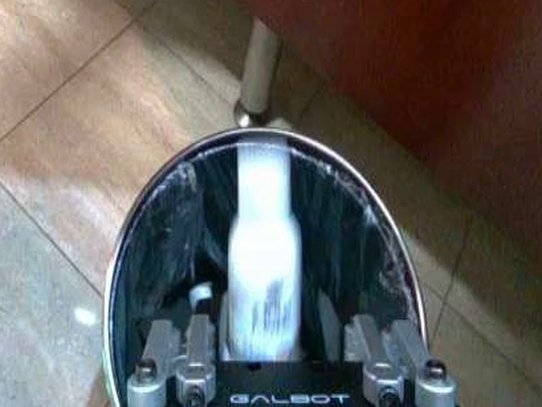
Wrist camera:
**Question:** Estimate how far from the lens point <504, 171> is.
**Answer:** Estimated at 16.6 inches.

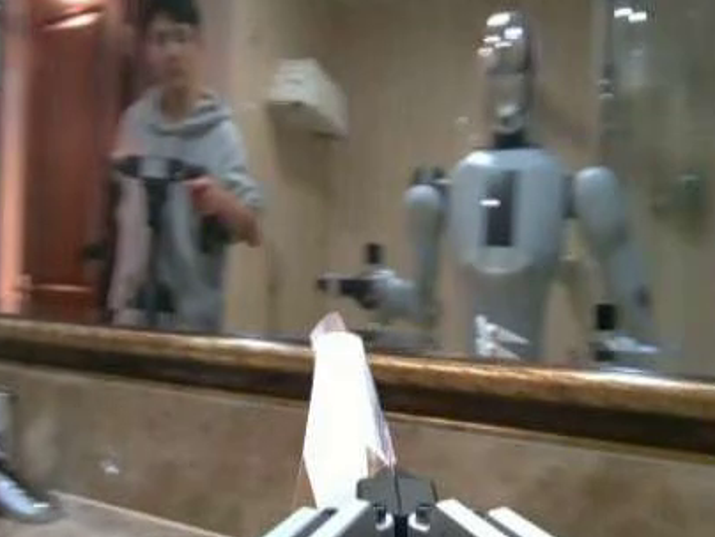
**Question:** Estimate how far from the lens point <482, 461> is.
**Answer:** Estimated at 21.9 inches.

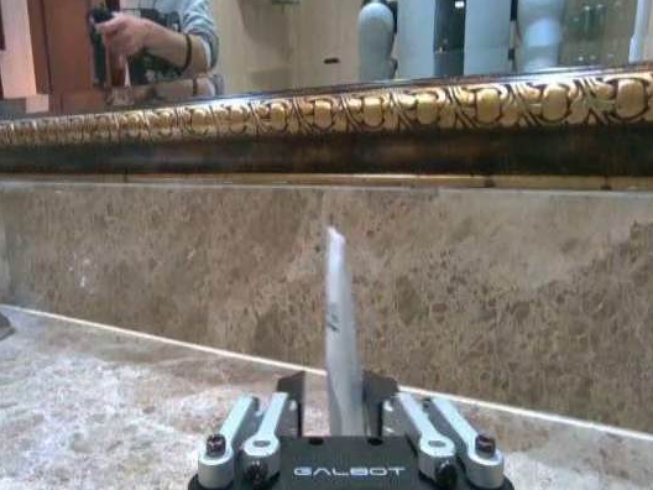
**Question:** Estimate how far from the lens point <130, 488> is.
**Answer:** Estimated at 9.2 inches.

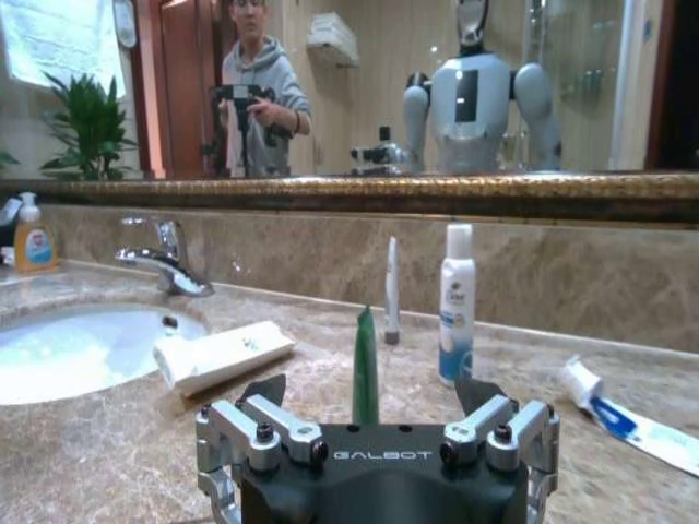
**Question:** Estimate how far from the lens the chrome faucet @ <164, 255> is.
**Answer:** Estimated at 27.8 inches.

